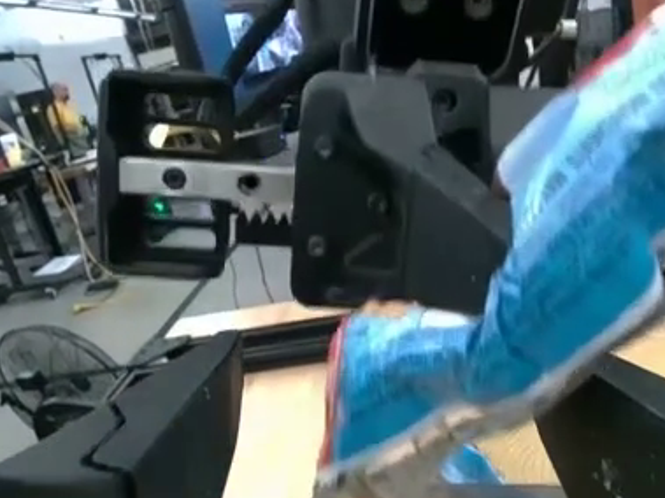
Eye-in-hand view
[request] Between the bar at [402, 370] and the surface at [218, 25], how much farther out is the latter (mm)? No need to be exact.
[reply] 1001 mm
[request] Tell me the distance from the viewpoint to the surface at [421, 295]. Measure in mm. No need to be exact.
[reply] 110 mm
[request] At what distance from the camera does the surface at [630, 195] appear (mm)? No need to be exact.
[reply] 65 mm
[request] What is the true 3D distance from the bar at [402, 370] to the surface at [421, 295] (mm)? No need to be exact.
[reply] 26 mm
